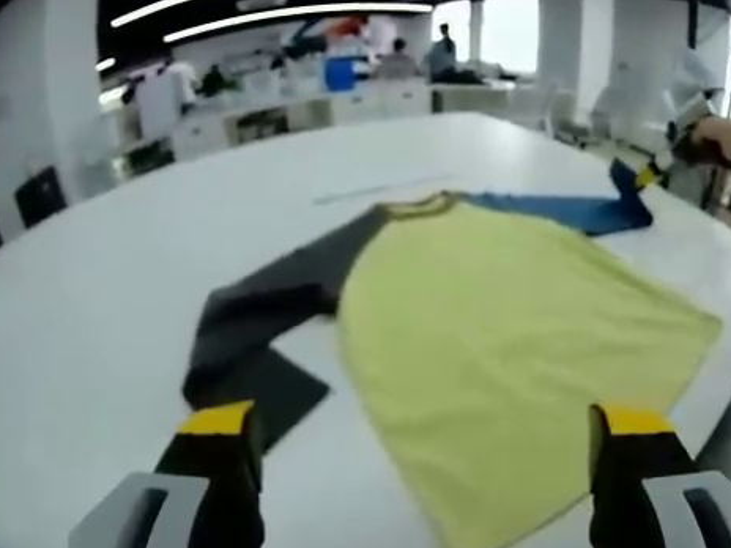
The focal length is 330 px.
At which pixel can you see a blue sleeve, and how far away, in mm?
(558, 210), 447 mm

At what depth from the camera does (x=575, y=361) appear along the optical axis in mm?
233

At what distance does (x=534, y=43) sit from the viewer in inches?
150.00

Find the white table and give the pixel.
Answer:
(65, 323)

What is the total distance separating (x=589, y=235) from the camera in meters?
0.39

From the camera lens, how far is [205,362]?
26.6cm

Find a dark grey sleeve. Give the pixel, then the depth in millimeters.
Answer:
(260, 323), 310 millimeters

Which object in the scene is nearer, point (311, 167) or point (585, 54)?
point (311, 167)

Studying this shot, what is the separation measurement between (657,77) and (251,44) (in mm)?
6776

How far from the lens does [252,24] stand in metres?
4.84

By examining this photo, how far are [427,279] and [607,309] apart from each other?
0.19m

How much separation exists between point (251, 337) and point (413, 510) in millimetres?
203

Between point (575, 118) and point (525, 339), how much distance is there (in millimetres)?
4143

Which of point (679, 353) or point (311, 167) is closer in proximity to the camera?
point (679, 353)

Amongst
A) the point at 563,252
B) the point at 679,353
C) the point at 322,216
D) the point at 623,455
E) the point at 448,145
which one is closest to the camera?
the point at 623,455

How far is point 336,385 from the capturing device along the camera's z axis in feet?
0.83

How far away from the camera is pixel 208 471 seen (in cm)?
7.1

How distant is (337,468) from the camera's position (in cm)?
19.5

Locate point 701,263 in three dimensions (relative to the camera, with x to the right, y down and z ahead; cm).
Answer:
(48.6, -1.2, 30.4)

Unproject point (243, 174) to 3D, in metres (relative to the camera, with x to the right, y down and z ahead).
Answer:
(-0.290, -0.227, 0.721)
